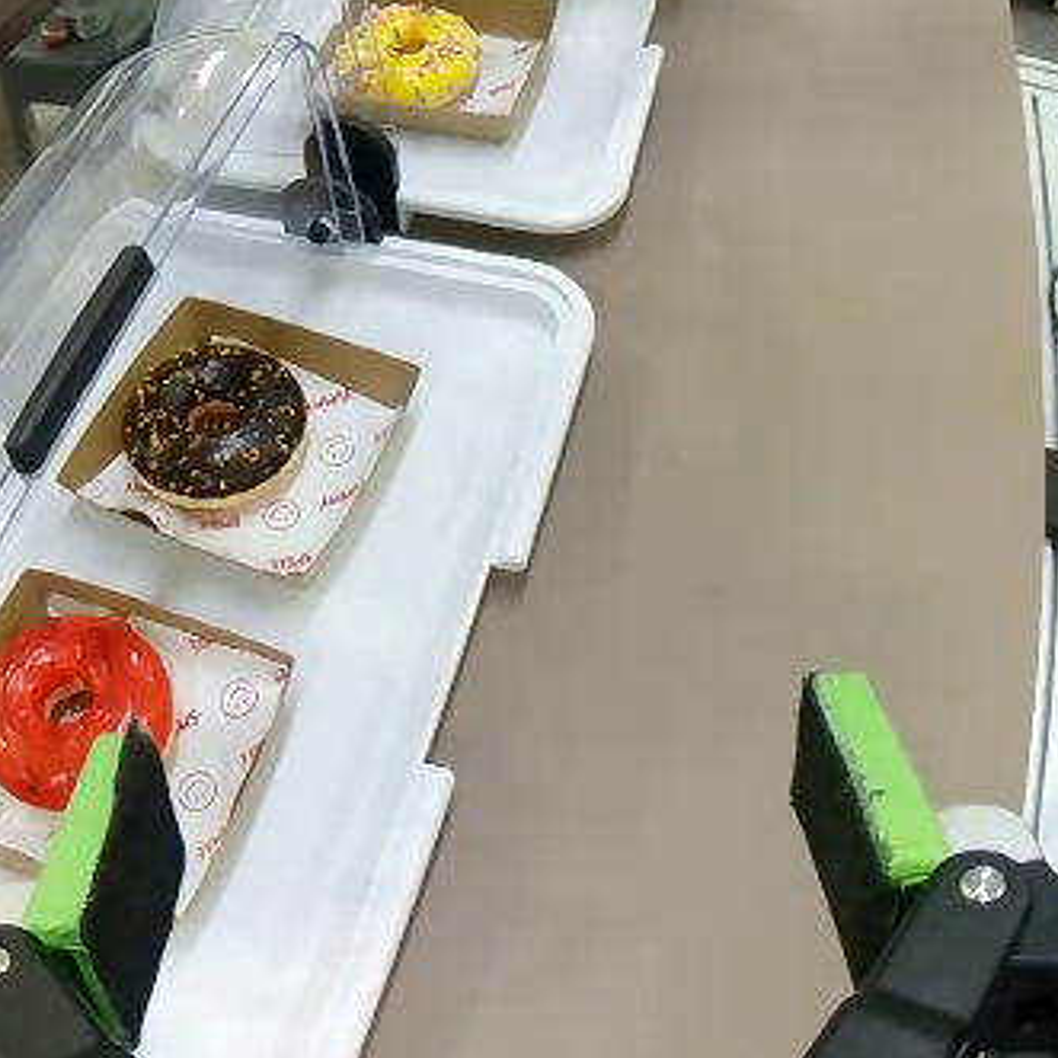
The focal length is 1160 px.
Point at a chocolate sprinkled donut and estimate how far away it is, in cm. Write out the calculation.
Position in the image: (222, 420)
Edge pixels: (137, 476), (289, 374)
Apparent size = sqrt((289 - 137)**2 + (476 - 374)**2) = 183 px
Actual size ~ 9.2 cm
Depth = focal length * actual size / apparent size = 1160 * 9.2 / 183 = 58.3 cm
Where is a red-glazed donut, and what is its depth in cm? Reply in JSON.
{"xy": [71, 679], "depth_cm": 48.5}
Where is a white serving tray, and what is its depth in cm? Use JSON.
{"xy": [286, 947], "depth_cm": 43.4}
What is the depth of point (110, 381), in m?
0.605
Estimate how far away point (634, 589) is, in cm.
52.4
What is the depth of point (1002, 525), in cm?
51.9
